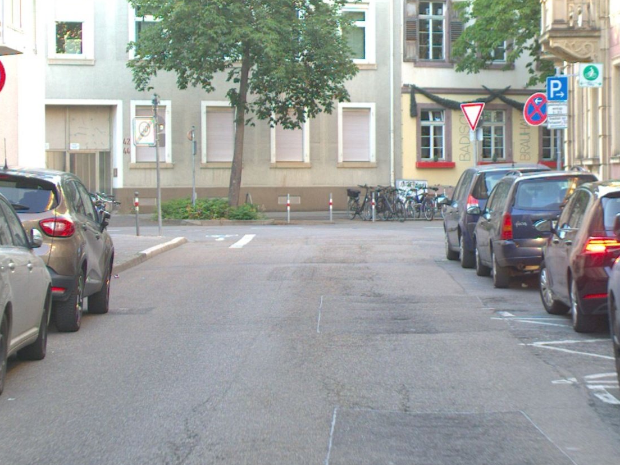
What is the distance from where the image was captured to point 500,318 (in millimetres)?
19525

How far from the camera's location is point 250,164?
6637cm

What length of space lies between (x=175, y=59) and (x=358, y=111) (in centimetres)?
1006

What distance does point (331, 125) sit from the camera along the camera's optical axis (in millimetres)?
67470

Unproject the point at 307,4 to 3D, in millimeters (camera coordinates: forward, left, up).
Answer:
(60879, 81, 7182)

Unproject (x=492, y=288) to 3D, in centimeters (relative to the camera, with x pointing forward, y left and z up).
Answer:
(2487, -236, -73)

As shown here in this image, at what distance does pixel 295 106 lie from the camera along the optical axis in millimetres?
62799

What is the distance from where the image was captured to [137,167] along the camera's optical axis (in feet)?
214

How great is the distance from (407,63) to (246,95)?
20.2 ft

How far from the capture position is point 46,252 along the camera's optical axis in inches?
606

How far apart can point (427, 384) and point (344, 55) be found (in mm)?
46617

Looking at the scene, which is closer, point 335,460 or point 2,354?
point 335,460

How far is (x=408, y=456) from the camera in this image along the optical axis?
10.3 m

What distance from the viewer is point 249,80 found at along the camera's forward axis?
66.4 metres

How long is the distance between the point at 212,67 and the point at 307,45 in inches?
118

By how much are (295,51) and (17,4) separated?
28.6m

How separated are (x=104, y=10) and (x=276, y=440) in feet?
180

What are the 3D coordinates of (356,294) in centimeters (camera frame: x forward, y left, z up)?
(2377, -58, -76)

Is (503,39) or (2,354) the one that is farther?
(503,39)

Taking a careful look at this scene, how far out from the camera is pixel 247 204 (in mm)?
60197

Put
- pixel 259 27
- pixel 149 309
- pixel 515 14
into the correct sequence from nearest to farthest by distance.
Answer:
pixel 149 309 < pixel 259 27 < pixel 515 14

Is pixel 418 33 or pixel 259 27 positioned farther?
pixel 418 33

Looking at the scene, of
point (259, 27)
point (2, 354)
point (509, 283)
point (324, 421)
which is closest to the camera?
point (324, 421)
